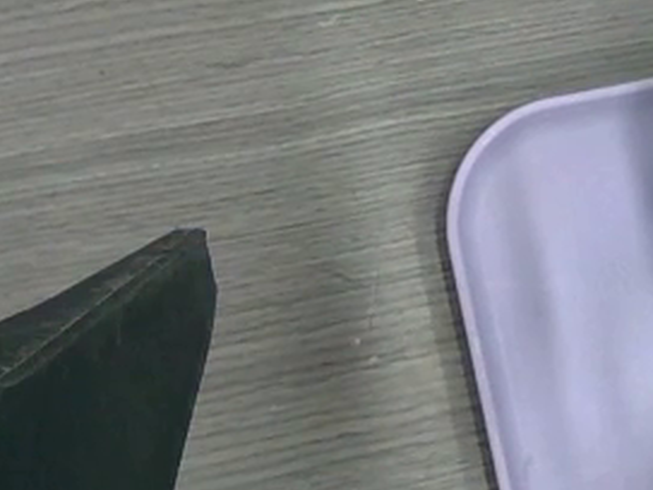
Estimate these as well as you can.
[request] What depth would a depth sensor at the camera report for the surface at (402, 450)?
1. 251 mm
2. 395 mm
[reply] 1. 251 mm
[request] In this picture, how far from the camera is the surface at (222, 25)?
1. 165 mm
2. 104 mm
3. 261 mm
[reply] 3. 261 mm
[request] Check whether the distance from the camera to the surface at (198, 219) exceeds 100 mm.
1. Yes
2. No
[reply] 1. Yes
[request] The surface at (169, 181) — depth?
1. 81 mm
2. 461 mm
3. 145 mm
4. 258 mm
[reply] 4. 258 mm
